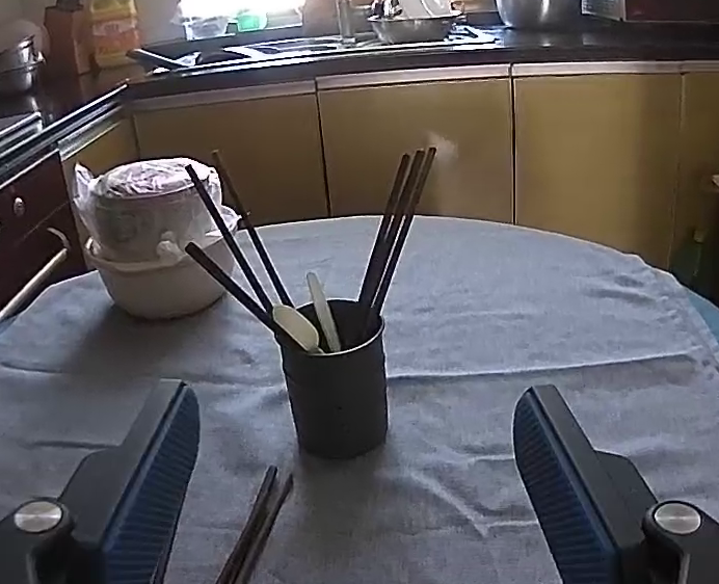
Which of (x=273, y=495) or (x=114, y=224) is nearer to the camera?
(x=273, y=495)

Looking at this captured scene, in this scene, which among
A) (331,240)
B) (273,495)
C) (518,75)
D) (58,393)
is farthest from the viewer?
(518,75)

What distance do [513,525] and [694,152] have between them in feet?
4.11

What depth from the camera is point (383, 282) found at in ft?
1.64

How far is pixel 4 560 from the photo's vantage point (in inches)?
2.76

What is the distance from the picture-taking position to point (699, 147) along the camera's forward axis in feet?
4.38

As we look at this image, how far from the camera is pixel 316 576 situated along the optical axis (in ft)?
1.27

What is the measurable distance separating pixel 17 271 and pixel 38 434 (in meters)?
0.42

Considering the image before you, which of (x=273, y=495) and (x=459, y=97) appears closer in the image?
(x=273, y=495)

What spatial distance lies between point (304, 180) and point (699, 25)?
3.538 feet

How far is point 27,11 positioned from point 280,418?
1.80m

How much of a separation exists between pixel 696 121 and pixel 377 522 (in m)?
1.29

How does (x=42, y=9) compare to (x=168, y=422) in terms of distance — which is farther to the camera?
(x=42, y=9)

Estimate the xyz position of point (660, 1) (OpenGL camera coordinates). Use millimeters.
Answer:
(752, 698, -1334)

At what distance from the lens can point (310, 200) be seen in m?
1.42

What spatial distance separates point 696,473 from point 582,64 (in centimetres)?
108.2

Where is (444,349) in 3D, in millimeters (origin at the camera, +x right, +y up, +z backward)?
(81, -56, -610)

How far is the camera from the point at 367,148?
4.468ft

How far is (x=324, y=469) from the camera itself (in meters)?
0.48

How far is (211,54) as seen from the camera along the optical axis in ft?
4.77

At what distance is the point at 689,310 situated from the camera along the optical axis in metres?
0.61

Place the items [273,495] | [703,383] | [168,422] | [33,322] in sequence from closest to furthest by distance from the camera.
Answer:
[168,422] < [273,495] < [703,383] < [33,322]

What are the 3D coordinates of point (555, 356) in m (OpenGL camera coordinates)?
(0.183, -0.063, -0.579)
